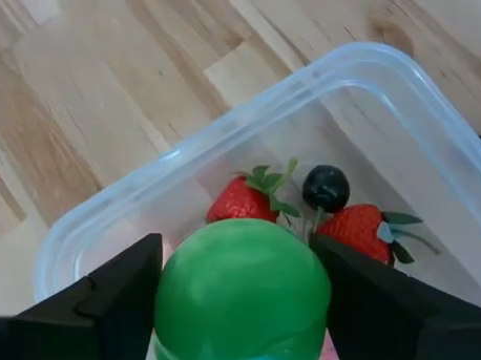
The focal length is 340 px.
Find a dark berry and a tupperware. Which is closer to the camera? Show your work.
Dark berry: at (325, 187), depth ≈ 17.1 cm
Tupperware: at (398, 65), depth ≈ 20.4 cm
Compare the depths: 17.1 < 20.4
Answer: dark berry
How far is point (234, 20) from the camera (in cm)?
20.6
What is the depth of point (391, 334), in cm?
6.7
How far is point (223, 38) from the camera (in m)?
0.203
